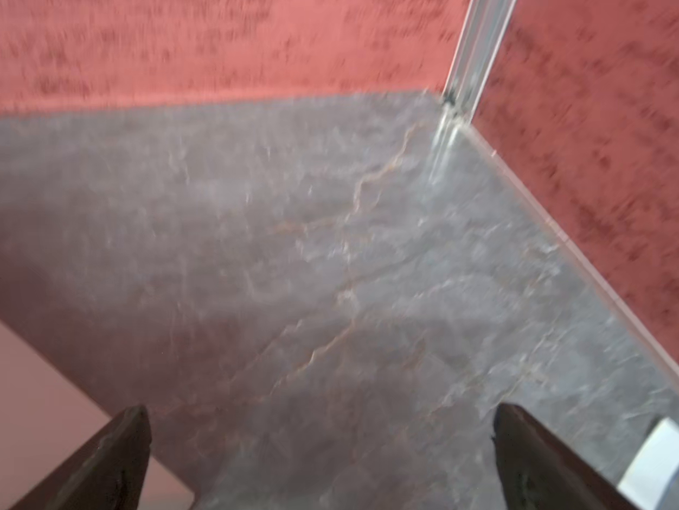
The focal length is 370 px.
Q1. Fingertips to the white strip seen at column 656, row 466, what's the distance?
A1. The separation between the fingertips and the white strip seen at column 656, row 466 measures 21.1 cm.

